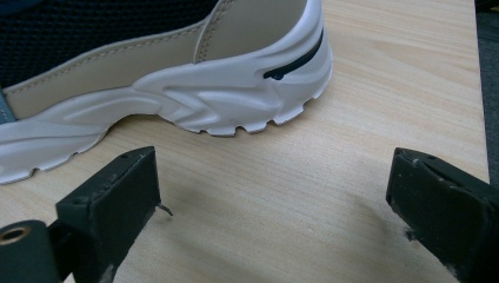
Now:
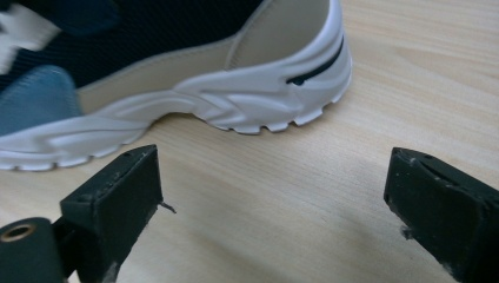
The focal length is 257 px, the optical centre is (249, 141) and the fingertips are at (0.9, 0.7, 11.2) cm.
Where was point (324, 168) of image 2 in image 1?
[307, 170]
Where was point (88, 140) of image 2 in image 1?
[30, 151]
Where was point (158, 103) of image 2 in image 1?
[115, 103]
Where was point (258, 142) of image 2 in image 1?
[234, 144]
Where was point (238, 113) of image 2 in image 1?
[210, 113]
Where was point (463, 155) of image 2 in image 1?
[448, 150]
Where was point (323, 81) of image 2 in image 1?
[303, 75]
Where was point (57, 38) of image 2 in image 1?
out of view
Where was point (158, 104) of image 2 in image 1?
[115, 104]
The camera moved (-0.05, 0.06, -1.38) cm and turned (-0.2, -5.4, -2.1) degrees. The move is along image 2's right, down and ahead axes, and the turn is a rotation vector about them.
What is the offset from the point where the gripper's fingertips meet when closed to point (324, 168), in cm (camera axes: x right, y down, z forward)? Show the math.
Same point in image 1: (307, 170)
Lens distortion: small
With the camera's turn undone = (307, 170) rotated by (0.2, 5.4, 2.1) degrees = (332, 172)
Disparity in x = 332 - 324 = 8 px, too small to triangulate
Depth ~ 12.4 cm
Right of the camera = (x - centre x) * depth / focal length = (324 - 249) * 12.4 / 257 = 3.6 cm
Down from the camera = (y - centre y) * depth / focal length = (168 - 141) * 12.4 / 257 = 1.3 cm
From the fingertips = (right, down, depth) - fingertips = (3.6, 1.3, 12.4) - (0.9, 0.7, 11.2) = (2.7, 0.6, 1.2) cm
Between the fingers? maybe
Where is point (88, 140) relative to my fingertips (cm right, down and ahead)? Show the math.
Same point in image 1: (30, 151)
Lens distortion: small, but the point shifts too little to triangulate reliably
Depth ~ 12.5 cm
Right of the camera = (x - centre x) * depth / focal length = (88 - 249) * 12.5 / 257 = -7.8 cm
Down from the camera = (y - centre y) * depth / focal length = (140 - 141) * 12.5 / 257 = 0.0 cm
From the fingertips = (right, down, depth) - fingertips = (-7.8, 0.0, 12.5) - (0.9, 0.7, 11.2) = (-8.7, -0.7, 1.3) cm
Between the fingers? no
